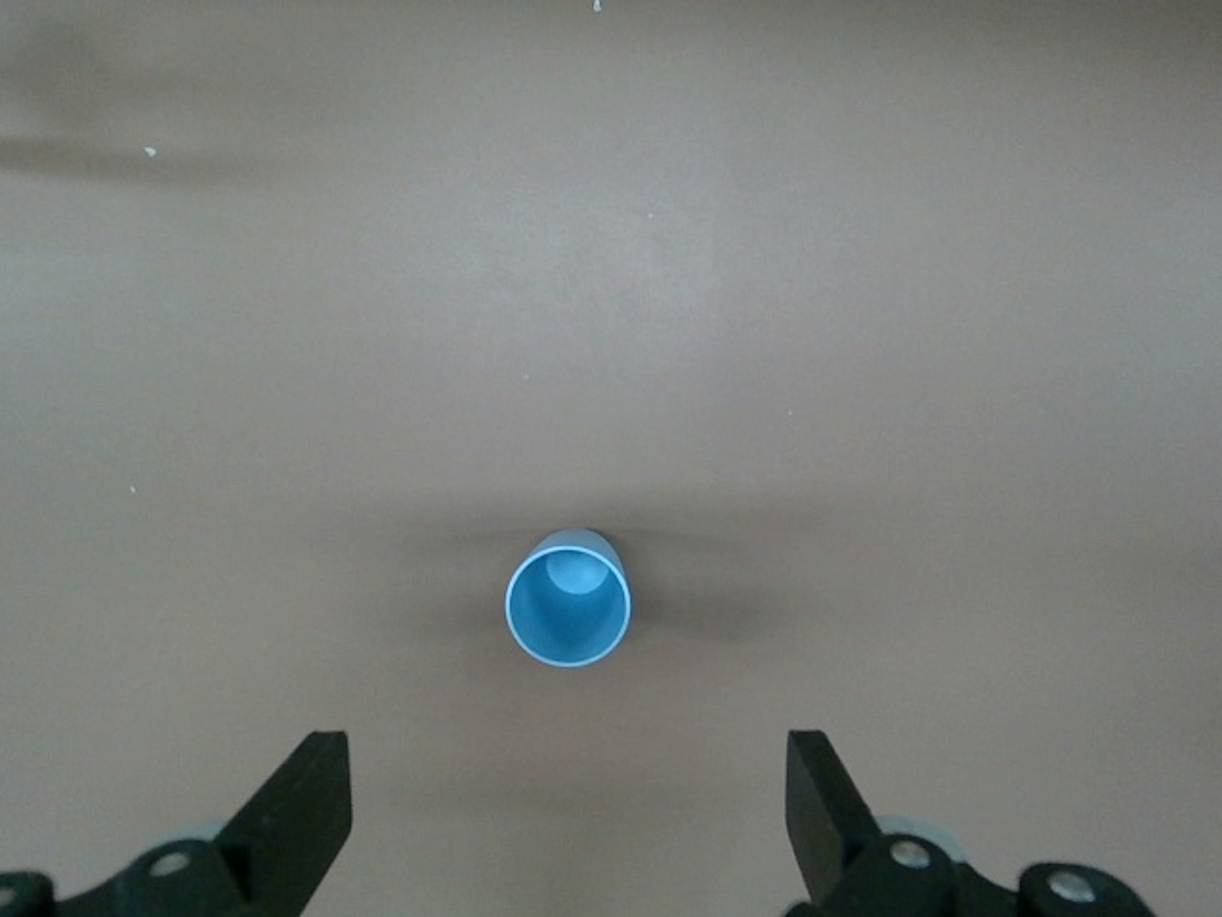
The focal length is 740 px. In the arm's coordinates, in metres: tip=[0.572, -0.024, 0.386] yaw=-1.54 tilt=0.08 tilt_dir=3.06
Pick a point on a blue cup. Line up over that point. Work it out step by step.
Blue cup: at (566, 597)
Going straight down, the gripper lands at: (607, 464)
Offset right in the picture ≈ -0.034 m
Offset up in the picture ≈ -0.099 m
Picture right, in the arm's axes = (cos(yaw), sin(yaw)) = (cos(-1.54), sin(-1.54)) = (0.031, -1.000)
Picture up, in the arm's axes = (-sin(yaw), cos(yaw)) = (1.000, 0.031)
Move = offset right · picture right + offset up · picture up = -0.034 · (0.031, -1.000) + (-0.099) · (1.000, 0.031) = (-0.100, 0.031) m
New position = tip + move = (0.572, -0.024) + (-0.100, 0.031) = (0.472, 0.007) m
Length of the move = √((-0.100)² + 0.031²) = 0.105 m
Already lined up (within 0.02 m)? 0.105 ≥ 0.02, so no
